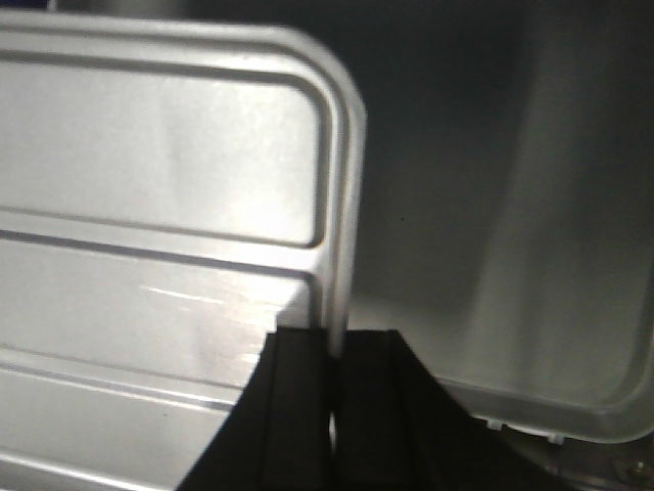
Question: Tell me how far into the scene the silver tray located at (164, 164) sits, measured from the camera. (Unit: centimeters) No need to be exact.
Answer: Seen from the camera, the silver tray located at (164, 164) lies at a depth of 11 centimeters.

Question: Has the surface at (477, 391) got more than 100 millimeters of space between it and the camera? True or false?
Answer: true

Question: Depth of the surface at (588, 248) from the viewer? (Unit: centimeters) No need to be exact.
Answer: From the lens, the surface at (588, 248) is about 23 centimeters away.

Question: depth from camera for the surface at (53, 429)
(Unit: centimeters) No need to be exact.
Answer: The distance between the lens and the surface at (53, 429) is 15 centimeters.

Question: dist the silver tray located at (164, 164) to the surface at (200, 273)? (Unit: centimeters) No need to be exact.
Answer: The surface at (200, 273) lies at a distance from the silver tray located at (164, 164) of about 3 centimeters.

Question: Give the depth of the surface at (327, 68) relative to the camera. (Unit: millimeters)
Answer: The z-distance from the camera to the surface at (327, 68) is 98 millimeters.

